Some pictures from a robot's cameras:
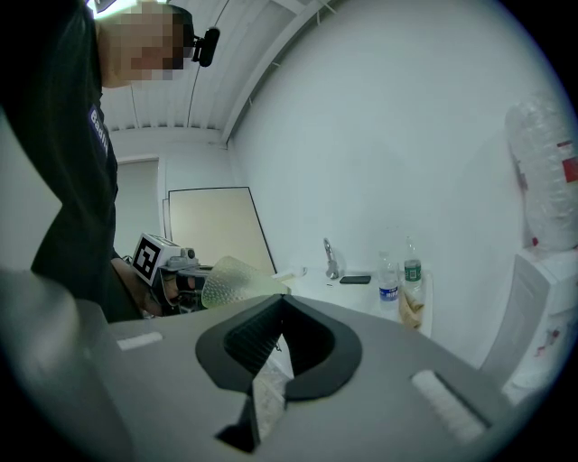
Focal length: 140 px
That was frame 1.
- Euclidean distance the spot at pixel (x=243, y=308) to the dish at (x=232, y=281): 7 cm
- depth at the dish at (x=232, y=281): 15 cm
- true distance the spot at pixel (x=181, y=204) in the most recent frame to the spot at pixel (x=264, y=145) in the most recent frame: 100 cm
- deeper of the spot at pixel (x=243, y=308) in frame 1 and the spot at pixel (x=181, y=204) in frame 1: the spot at pixel (x=181, y=204) in frame 1
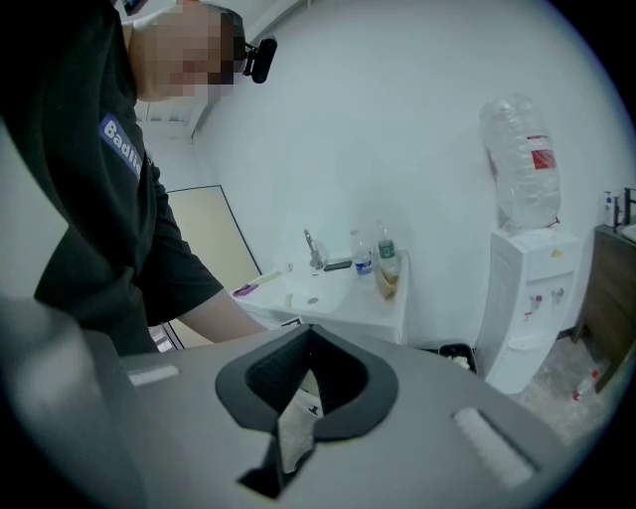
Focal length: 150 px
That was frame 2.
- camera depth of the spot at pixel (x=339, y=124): 62 cm
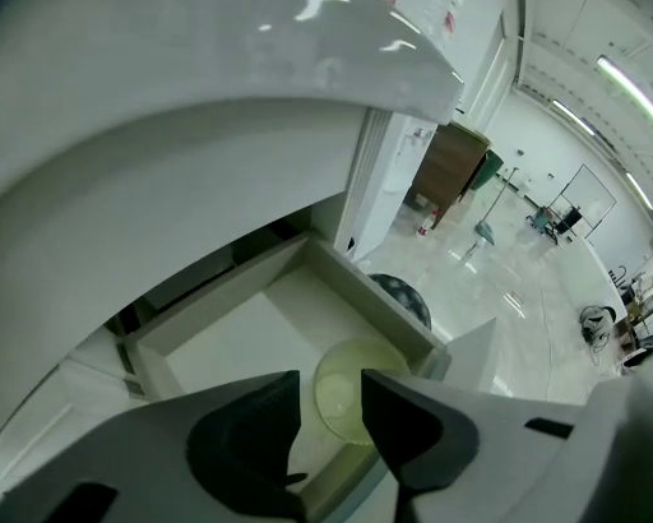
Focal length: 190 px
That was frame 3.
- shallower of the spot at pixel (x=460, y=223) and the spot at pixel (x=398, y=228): the spot at pixel (x=398, y=228)
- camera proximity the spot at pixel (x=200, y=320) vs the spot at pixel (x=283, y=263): the spot at pixel (x=200, y=320)
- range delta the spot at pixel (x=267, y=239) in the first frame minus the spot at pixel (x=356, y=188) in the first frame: 77 cm
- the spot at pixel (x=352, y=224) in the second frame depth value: 78 cm
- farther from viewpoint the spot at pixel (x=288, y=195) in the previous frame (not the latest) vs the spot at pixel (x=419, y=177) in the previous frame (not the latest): the spot at pixel (x=288, y=195) in the previous frame (not the latest)
